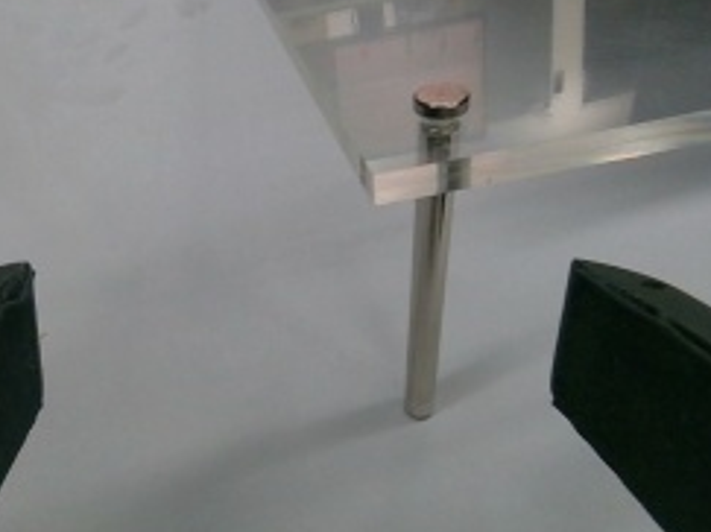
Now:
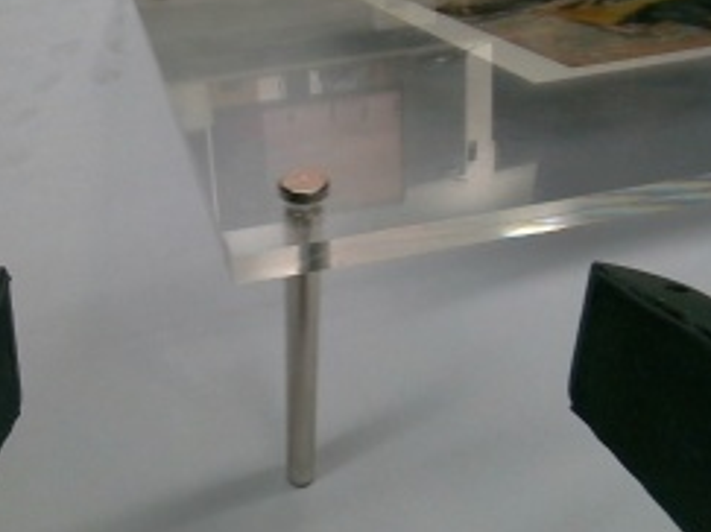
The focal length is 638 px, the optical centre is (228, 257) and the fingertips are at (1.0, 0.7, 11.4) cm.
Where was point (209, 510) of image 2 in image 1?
[325, 441]
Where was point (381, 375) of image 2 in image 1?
[501, 307]
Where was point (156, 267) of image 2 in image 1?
[258, 201]
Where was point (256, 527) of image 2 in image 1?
[374, 458]
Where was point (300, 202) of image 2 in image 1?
[438, 117]
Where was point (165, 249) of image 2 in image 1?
[266, 183]
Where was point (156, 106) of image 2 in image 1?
[252, 34]
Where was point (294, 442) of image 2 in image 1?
[414, 374]
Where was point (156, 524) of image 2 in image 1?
[272, 454]
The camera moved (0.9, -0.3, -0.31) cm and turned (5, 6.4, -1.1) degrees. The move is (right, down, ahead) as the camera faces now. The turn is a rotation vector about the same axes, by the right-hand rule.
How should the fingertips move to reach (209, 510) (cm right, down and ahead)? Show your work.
In image 1: (325, 441)
Lens distortion: small
Corrected for the turn = (325, 441) rotated by (-5, -6.4, 1.1) degrees = (251, 502)
Shift in x = 251 - 209 = 42 px
Pixels from centre = 251 - 228 = 23 px
Depth = (focal length * move right - pixels from centre * move ahead) / shift = (638 * 0.9 - 23 * (-0.31)) / 42 = (574.2 - (-7.13)) / 42 = 581.33 / 42 = 13.8 cm
Right of the camera = (x - centre x) * depth / focal length = (209 - 228) * 13.8 / 638 = -0.4 cm
Down from the camera = (y - centre y) * depth / focal length = (510 - 257) * 13.8 / 638 = 5.5 cm
Offset = (right, down, depth) - fingertips = (-0.4, 5.5, 13.8) - (1.0, 0.7, 11.4) = (-1.4, 4.8, 2.4) cm
If I closed now, would that point be between the fingertips? no
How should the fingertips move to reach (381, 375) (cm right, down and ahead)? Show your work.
In image 1: (501, 307)
Lens distortion: small
Corrected for the turn = (501, 307) rotated by (-5, -6.4, 1.1) degrees = (421, 365)
Shift in x = 421 - 381 = 40 px
Pixels from centre = 421 - 228 = 193 px
Depth = (focal length * move right - pixels from centre * move ahead) / shift = (638 * 0.9 - 193 * (-0.31)) / 40 = (574.2 - (-59.83)) / 40 = 634.03 / 40 = 15.9 cm
Right of the camera = (x - centre x) * depth / focal length = (381 - 228) * 15.9 / 638 = 3.8 cm
Down from the camera = (y - centre y) * depth / focal length = (375 - 257) * 15.9 / 638 = 2.9 cm
Offset = (right, down, depth) - fingertips = (3.8, 2.9, 15.9) - (1.0, 0.7, 11.4) = (2.8, 2.2, 4.5) cm
If I closed now, would that point be between the fingertips? no
